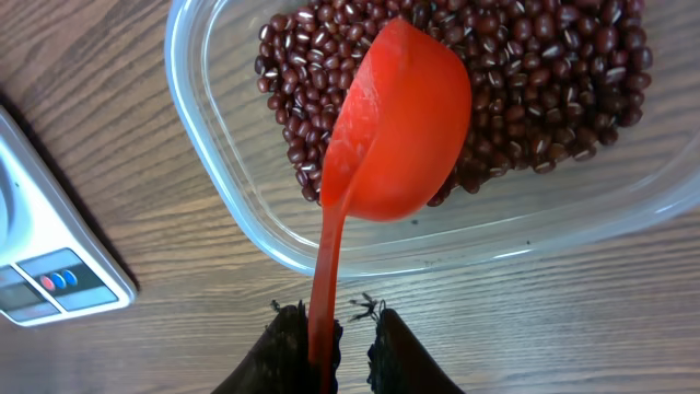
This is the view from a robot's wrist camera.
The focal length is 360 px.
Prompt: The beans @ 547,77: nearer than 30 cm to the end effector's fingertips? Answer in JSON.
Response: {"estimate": true}

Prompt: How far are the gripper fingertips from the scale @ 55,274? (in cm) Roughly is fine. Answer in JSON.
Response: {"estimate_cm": 28}

